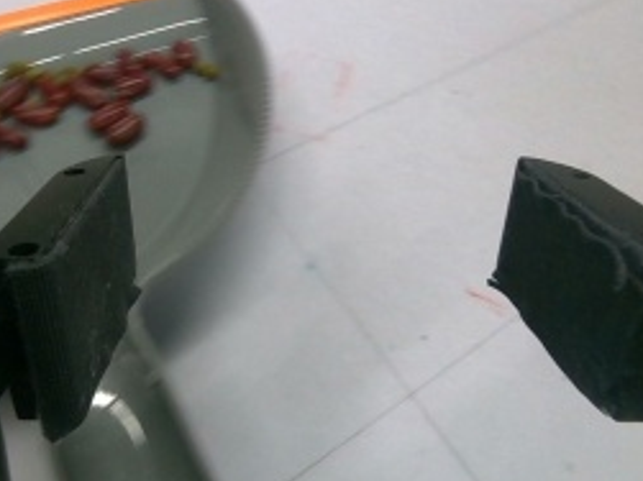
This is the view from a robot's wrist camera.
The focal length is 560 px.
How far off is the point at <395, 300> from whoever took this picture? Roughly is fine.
Approximately 18 centimetres.
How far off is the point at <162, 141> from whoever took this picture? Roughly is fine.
Approximately 19 centimetres.
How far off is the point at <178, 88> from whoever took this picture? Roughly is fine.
Approximately 21 centimetres.
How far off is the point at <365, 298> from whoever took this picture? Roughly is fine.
Approximately 18 centimetres.
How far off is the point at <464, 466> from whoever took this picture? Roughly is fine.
Approximately 15 centimetres.
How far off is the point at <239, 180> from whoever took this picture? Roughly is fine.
Approximately 19 centimetres.
